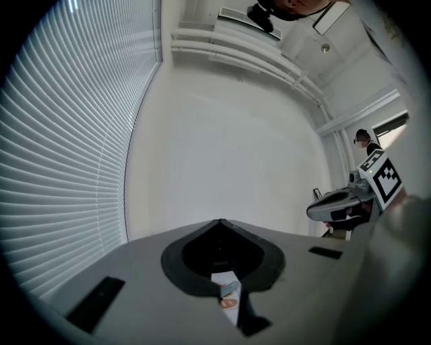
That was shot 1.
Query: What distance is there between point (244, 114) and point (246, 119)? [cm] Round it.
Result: 8
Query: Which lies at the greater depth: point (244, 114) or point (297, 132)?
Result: point (297, 132)
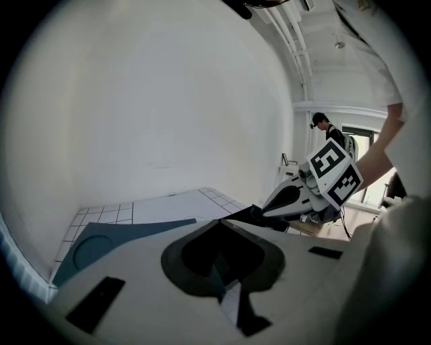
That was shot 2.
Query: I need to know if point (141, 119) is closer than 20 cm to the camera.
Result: No
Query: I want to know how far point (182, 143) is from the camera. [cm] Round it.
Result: 42
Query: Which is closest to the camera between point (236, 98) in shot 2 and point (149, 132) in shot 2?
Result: point (149, 132) in shot 2
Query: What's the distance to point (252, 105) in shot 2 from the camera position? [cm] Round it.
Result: 70
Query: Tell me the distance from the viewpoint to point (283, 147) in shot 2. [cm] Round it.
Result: 137
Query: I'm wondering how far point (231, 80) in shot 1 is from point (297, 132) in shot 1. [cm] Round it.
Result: 124
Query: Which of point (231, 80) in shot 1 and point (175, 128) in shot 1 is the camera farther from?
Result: point (231, 80) in shot 1
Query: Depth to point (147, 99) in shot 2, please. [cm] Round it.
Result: 29
